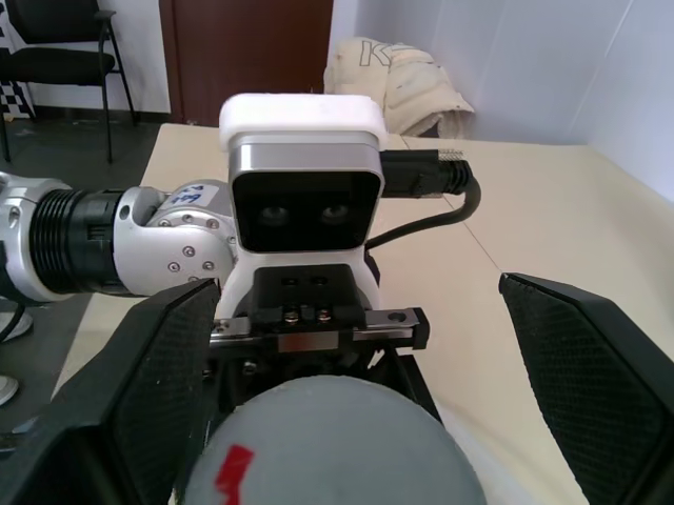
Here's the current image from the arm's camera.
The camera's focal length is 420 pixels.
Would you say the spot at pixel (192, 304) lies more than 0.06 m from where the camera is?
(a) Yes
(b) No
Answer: a
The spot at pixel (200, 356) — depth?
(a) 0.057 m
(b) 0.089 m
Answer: b
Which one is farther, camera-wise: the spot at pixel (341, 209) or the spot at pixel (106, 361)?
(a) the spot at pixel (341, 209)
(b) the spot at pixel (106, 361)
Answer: a
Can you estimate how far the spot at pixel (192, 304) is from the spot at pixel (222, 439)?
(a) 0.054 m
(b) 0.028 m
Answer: b
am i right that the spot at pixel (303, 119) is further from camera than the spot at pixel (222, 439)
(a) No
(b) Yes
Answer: b
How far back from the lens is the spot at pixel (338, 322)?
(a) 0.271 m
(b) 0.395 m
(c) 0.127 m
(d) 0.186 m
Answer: c
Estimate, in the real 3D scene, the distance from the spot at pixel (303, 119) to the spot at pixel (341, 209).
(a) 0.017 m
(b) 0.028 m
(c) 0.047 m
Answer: b
